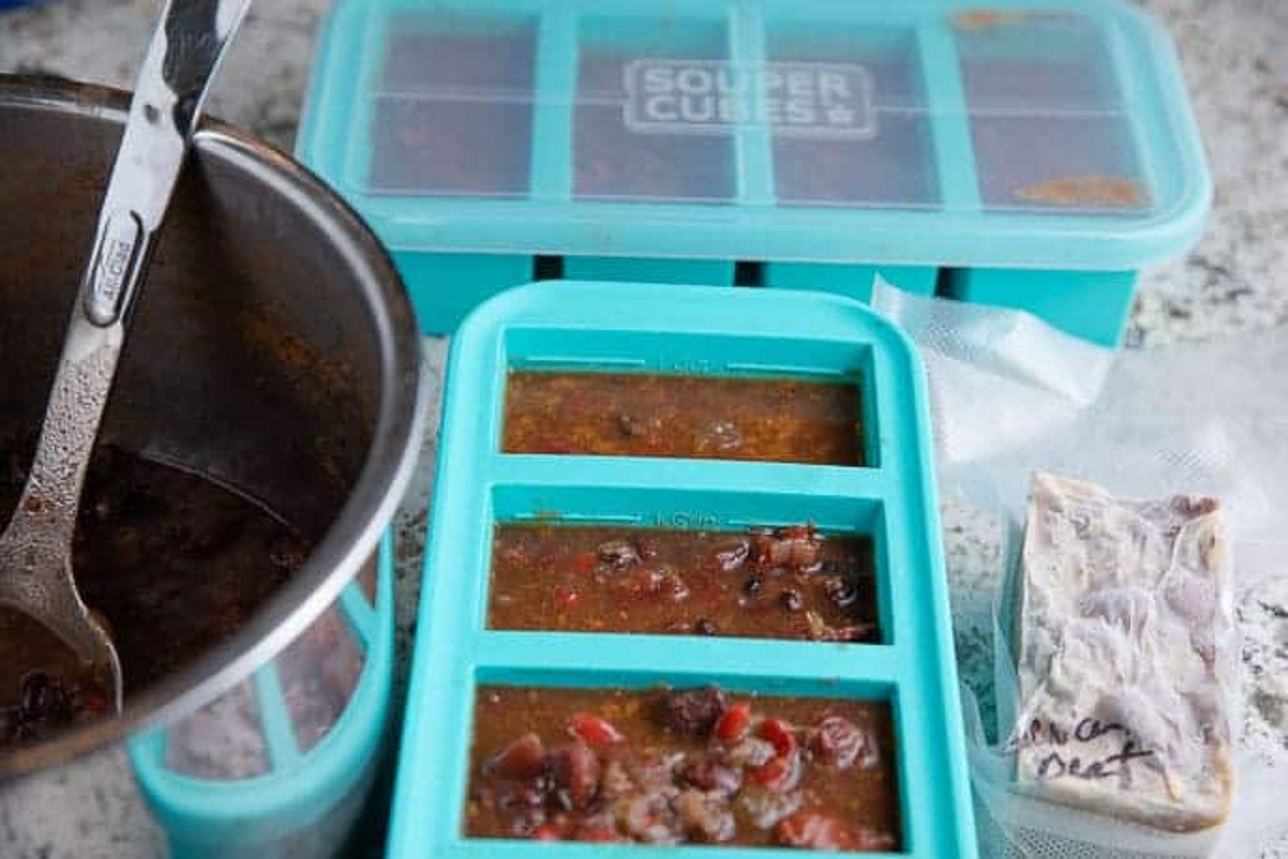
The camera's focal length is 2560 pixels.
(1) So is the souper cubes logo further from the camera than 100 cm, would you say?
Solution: No.
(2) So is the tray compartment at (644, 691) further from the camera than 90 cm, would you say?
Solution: No.
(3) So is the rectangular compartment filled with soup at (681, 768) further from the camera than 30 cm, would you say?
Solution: Yes.
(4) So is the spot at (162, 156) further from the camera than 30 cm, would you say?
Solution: Yes.
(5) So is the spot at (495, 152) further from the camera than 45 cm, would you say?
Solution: Yes.
